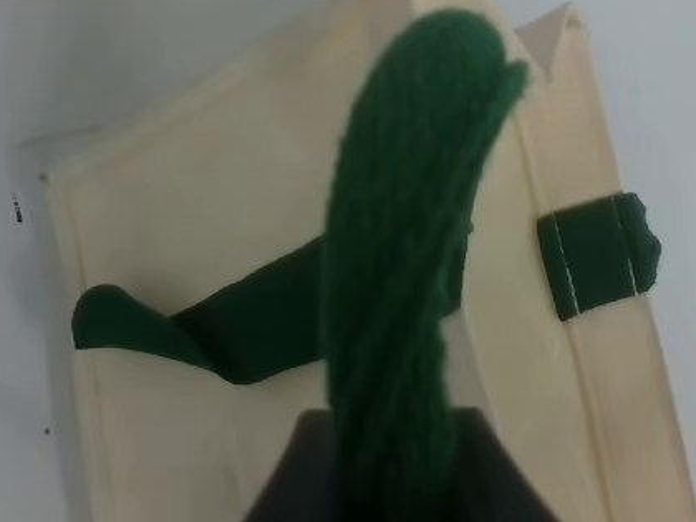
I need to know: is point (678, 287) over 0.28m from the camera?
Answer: Yes
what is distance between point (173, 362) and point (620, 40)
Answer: Around 0.264m
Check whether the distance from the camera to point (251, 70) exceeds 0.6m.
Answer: No
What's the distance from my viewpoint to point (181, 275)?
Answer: Around 0.453m
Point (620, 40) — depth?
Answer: Around 0.491m
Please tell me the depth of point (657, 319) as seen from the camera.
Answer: Around 0.472m
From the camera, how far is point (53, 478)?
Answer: Around 0.452m
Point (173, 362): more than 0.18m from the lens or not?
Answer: Yes
